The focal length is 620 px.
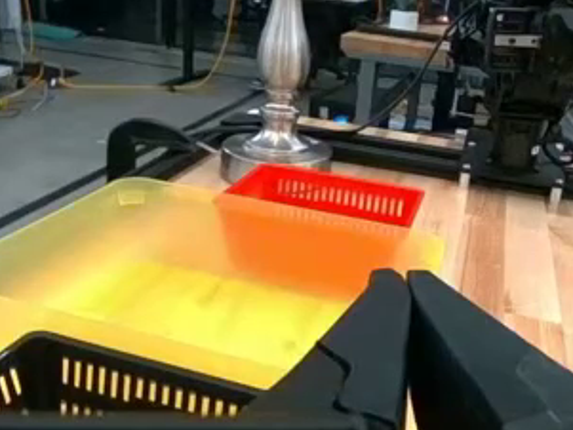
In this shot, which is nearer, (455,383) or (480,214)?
(455,383)

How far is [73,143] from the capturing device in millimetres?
3470

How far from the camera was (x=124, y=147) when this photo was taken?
730 millimetres

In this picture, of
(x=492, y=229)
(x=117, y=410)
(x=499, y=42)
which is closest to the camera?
(x=117, y=410)

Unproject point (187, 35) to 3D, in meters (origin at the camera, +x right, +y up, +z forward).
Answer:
(-0.717, 1.329, 4.602)

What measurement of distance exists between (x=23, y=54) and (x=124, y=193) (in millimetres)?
4689

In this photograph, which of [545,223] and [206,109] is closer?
[545,223]

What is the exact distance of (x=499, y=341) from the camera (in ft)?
0.24

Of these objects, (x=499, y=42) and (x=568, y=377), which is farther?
(x=499, y=42)

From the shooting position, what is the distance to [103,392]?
0.31 meters

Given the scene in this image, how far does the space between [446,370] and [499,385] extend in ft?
0.04

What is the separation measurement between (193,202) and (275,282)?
87mm

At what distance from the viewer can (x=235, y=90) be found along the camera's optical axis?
4740 millimetres

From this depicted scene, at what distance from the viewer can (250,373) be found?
11.39 inches

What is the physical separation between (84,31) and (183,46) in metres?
0.98

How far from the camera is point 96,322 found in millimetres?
315

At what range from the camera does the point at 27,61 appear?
4.41 meters

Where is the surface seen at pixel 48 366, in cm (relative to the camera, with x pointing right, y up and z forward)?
(-11.5, -7.4, 31.8)

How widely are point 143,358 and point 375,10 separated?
2209 mm

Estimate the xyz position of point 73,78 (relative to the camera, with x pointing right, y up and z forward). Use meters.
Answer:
(-1.508, 0.978, 4.553)

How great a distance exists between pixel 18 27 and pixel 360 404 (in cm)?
510.0

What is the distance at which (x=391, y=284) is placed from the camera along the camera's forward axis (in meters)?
0.10

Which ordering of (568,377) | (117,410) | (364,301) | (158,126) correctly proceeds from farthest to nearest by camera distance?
(158,126), (117,410), (364,301), (568,377)
